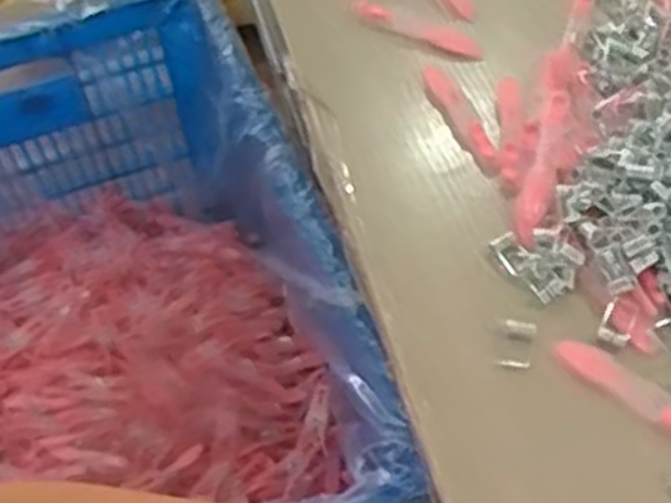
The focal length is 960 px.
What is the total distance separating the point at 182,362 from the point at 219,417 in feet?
0.28

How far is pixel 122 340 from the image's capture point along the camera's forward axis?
1.04 meters

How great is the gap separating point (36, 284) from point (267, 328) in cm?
29.6

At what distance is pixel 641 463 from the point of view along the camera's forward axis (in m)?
0.41

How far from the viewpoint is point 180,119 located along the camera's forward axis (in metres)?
1.28

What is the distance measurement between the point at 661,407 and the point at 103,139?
39.01 inches

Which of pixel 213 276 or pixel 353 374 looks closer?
pixel 353 374

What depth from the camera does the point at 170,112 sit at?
4.155 feet

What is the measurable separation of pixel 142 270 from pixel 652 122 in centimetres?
76.3

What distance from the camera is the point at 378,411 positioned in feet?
2.71

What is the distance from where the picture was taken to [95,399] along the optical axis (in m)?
1.00

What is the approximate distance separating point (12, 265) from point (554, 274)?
925 millimetres

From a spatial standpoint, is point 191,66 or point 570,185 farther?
point 191,66

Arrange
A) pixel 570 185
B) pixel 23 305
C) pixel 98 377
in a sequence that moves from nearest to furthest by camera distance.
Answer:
1. pixel 570 185
2. pixel 98 377
3. pixel 23 305

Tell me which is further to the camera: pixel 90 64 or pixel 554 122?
pixel 90 64

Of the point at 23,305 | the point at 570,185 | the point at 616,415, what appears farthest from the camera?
the point at 23,305

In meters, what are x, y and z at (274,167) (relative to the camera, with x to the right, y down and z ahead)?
(-0.062, -0.085, 0.978)

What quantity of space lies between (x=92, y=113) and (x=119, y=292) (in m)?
0.27

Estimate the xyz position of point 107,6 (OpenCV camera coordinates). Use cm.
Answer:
(-26.2, -28.1, 111.9)

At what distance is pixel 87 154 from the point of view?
1293 millimetres

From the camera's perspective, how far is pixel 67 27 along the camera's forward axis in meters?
1.12

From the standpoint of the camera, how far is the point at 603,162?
481 millimetres

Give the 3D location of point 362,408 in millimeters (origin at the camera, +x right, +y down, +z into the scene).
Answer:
(24, 138, 835)
